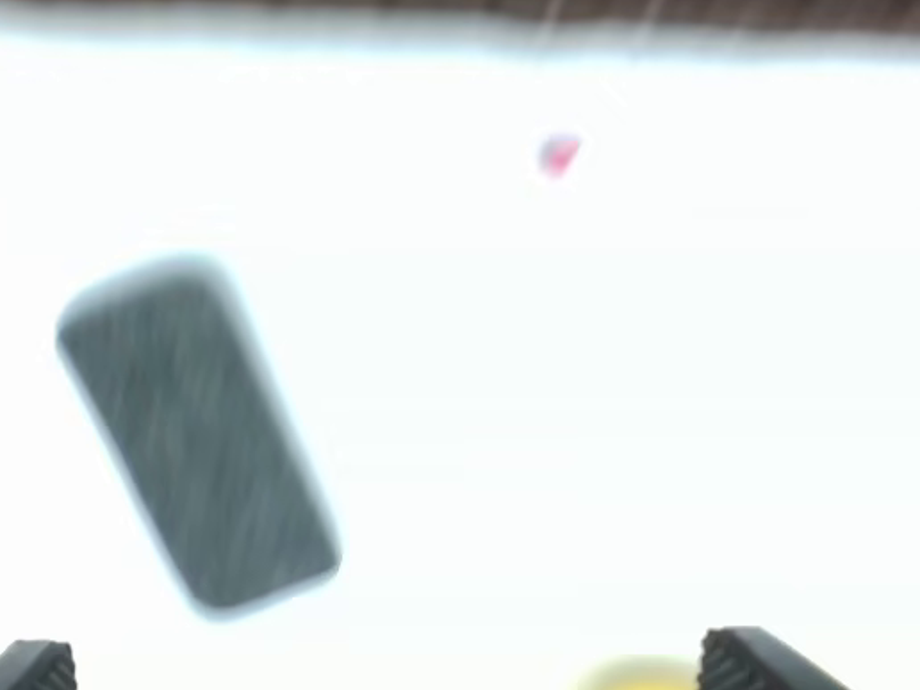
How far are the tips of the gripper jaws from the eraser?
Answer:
approximately 7.6 in
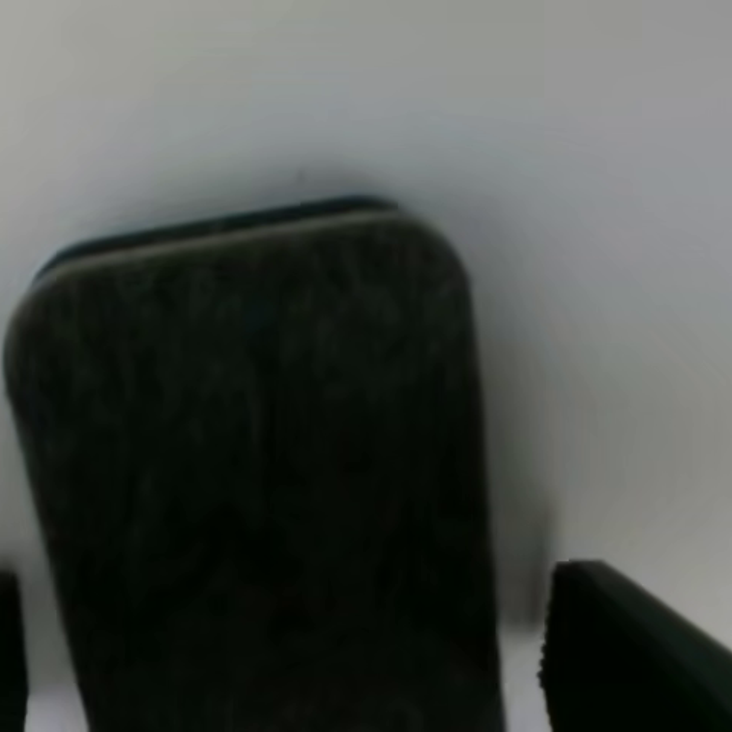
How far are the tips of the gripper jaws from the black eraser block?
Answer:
approximately 1.0 in
